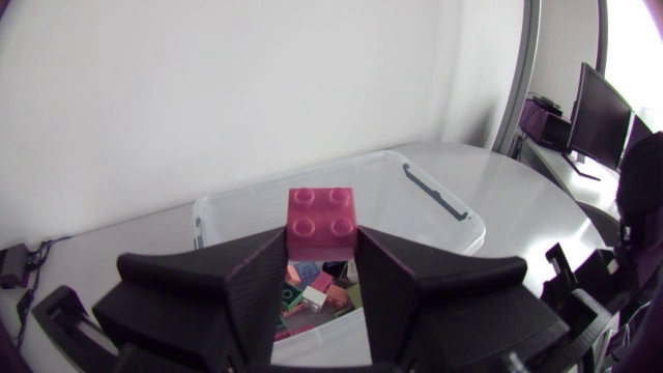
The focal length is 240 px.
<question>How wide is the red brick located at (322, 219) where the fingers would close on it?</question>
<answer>0.031 m</answer>
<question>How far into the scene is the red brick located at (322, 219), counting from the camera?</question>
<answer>0.103 m</answer>
